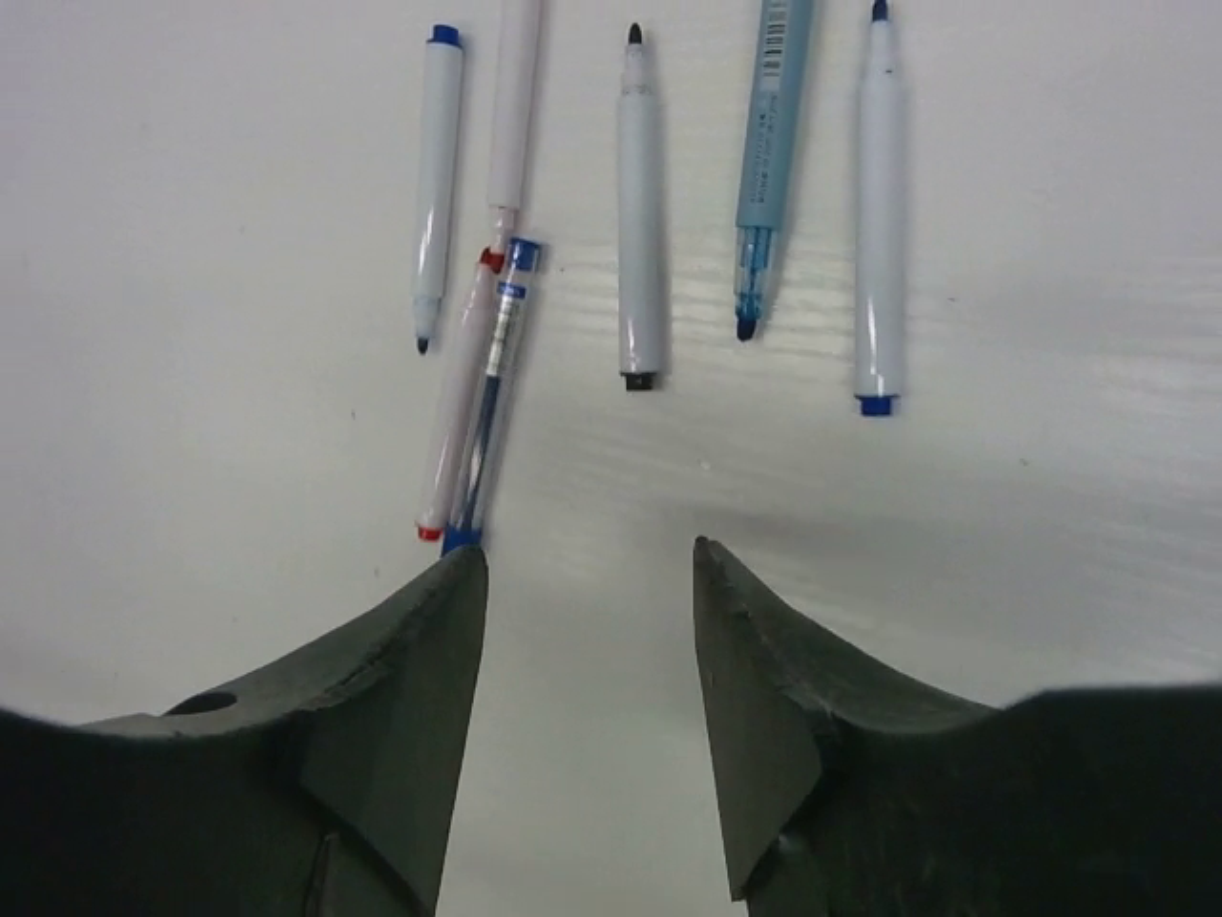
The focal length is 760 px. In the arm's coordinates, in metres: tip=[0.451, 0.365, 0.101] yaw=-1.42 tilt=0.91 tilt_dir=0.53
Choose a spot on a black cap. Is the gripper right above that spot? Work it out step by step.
Black cap: pixel (634, 381)
Going straight down, the gripper lands at: (681, 527)
Offset right in the picture: about -0.010 m
Offset up in the picture: about 0.038 m
Picture right, in the arm's axes = (cos(yaw), sin(yaw)) = (cos(-1.42), sin(-1.42)) = (0.150, -0.989)
Picture up, in the arm's axes = (-sin(yaw), cos(yaw)) = (0.989, 0.150)
Move = offset right * picture right + offset up * picture up = -0.010 * (0.150, -0.989) + 0.038 * (0.989, 0.150) = (0.036, 0.016) m
New position = tip + move = (0.451, 0.365) + (0.036, 0.016) = (0.487, 0.381) m
Length of the move = sqrt(0.036^2 + 0.016^2) = 0.039 m
Lined up (within 0.02 m)? 0.039 >= 0.02, so no
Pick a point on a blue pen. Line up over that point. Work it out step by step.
Blue pen: pixel (778, 46)
Going straight down, the gripper lands at: (681, 527)
Offset right in the picture: about 0.030 m
Offset up in the picture: about 0.108 m
Picture right, in the arm's axes = (cos(yaw), sin(yaw)) = (cos(-1.42), sin(-1.42)) = (0.150, -0.989)
Picture up, in the arm's axes = (-sin(yaw), cos(yaw)) = (0.989, 0.150)
Move = offset right * picture right + offset up * picture up = 0.030 * (0.150, -0.989) + 0.108 * (0.989, 0.150) = (0.111, -0.013) m
New position = tip + move = (0.451, 0.365) + (0.111, -0.013) = (0.562, 0.352) m
Length of the move = sqrt(0.111^2 + (-0.013)^2) = 0.112 m
Lined up before the move (within 0.02 m)? 0.112 >= 0.02, so no
